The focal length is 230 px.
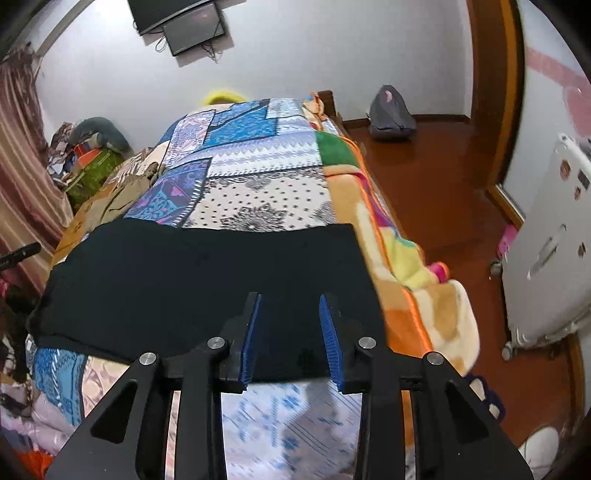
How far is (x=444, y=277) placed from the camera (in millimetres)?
238

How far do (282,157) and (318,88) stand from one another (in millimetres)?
1335

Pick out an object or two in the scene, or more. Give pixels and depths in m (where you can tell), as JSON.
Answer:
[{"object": "grey backpack", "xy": [391, 114], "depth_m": 1.210}, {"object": "white suitcase", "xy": [547, 258]}, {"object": "orange blanket", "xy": [424, 302], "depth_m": 0.201}, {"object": "patchwork quilt", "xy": [255, 173], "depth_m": 0.415}, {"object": "black pants", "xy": [206, 280], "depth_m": 0.228}]

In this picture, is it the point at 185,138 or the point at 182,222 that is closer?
the point at 182,222

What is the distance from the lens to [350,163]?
0.42 m

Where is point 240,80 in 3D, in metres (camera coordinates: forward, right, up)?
(1.255, -0.335, 1.140)

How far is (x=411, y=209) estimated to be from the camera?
95.7 centimetres

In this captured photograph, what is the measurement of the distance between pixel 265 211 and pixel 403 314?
0.24 meters

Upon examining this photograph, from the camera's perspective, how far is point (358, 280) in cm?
22.1

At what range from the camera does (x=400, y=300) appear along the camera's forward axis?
0.19 m

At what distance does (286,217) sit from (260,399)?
240 millimetres

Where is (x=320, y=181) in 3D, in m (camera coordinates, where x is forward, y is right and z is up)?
(0.363, 0.051, 0.104)

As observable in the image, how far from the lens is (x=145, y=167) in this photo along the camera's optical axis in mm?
677

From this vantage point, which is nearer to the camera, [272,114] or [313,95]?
[272,114]

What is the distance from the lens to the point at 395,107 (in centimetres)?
120.3

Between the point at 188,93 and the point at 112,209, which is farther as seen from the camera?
the point at 188,93

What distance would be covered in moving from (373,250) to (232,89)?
1.60 m

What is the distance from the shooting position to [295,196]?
351 millimetres
